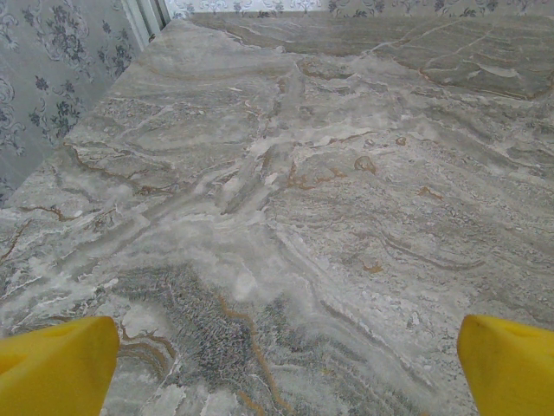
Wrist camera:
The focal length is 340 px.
real distance the spot at [405, 13] to the spot at [141, 251] (inches): 14.6
farther target (the spot at [361, 269], the spot at [434, 74]): spot at [434, 74]
camera range to the spot at [405, 13] (inches): 14.7
the spot at [141, 251] distance to camera (inches): 7.5
the spot at [262, 182] distance from viewpoint (inches): 8.5
distance from camera to the spot at [273, 170] (inches): 8.8
the spot at [133, 76] depth estimate (inches): 12.6
the spot at [133, 76] → the spot at [434, 74] length (inches): 10.6
